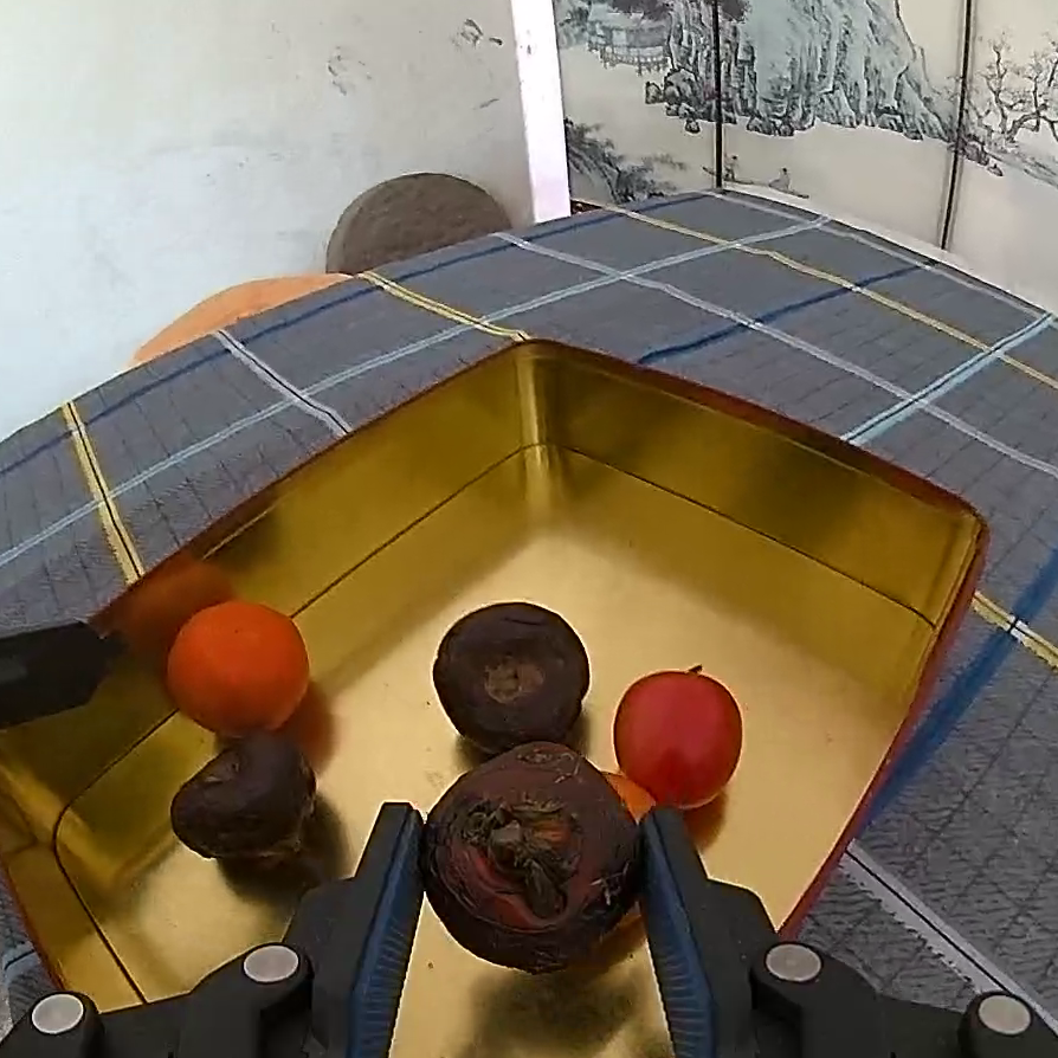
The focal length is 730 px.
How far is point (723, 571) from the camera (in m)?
0.230
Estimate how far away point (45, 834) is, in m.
0.174
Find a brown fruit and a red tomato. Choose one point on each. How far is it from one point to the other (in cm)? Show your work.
Brown fruit: pixel (529, 873), depth ≈ 10.3 cm
Red tomato: pixel (681, 724), depth ≈ 16.1 cm
Difference in the image plane ≈ 3.8 cm
Depth difference = 16.1 − 10.3 = 5.8 cm
Total distance = √(difference in the image plane² + depth difference²) = √(3.8² + 5.8²) = 6.9 cm
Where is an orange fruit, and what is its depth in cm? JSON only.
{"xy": [239, 660], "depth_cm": 18.2}
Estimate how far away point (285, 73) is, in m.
1.120
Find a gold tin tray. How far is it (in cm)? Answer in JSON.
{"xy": [694, 527], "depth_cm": 24.4}
